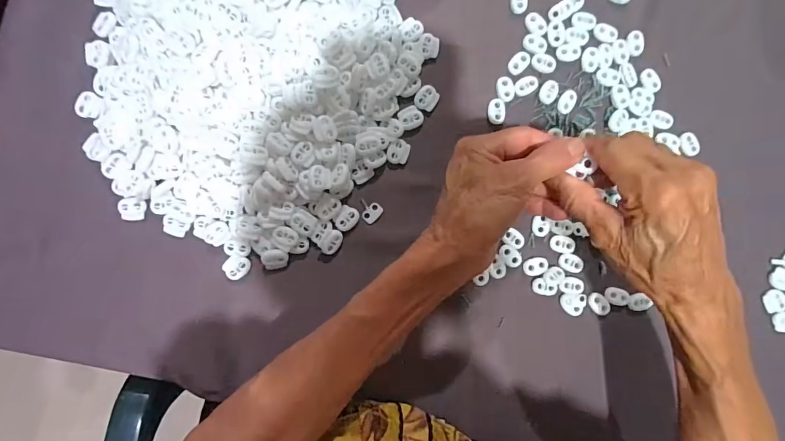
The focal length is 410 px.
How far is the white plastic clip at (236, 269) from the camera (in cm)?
34.5
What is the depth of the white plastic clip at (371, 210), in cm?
35.7
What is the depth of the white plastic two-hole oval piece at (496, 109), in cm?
36.3
